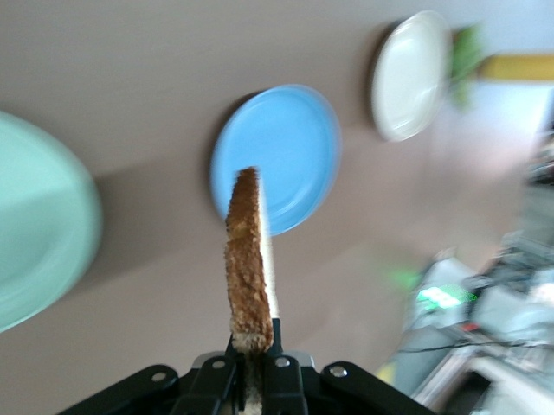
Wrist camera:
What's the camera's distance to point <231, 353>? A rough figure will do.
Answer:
13 cm
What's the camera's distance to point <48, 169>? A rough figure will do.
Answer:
29 cm
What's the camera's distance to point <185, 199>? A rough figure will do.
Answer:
41 cm
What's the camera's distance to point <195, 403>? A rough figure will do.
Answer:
9 cm
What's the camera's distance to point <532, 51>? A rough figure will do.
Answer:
96 cm
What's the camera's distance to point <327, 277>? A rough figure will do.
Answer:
66 cm
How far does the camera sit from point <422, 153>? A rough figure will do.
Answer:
74 cm
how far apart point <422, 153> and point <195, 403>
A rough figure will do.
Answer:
76 cm
